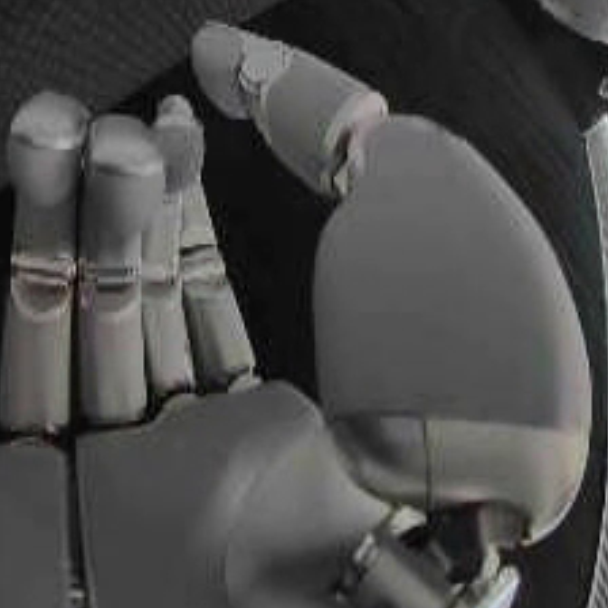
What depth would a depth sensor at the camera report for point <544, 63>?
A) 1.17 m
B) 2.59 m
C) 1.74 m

C

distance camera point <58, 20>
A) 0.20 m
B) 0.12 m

B

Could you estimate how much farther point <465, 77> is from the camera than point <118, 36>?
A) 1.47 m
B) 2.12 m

A

